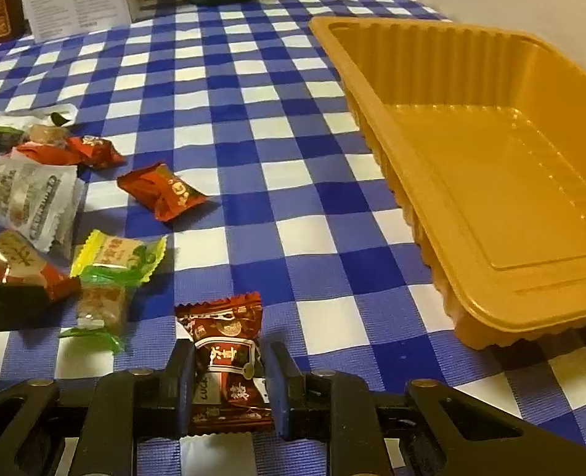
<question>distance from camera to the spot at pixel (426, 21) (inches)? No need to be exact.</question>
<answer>13 in</answer>
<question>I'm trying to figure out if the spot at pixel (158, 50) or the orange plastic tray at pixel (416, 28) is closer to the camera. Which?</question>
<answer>the orange plastic tray at pixel (416, 28)</answer>
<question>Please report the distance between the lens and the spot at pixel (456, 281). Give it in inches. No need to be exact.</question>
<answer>5 in</answer>
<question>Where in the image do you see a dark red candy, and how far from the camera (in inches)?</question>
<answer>(225, 358), 5 in</answer>
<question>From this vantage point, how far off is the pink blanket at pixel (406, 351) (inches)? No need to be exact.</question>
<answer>I don't see a pink blanket.</answer>
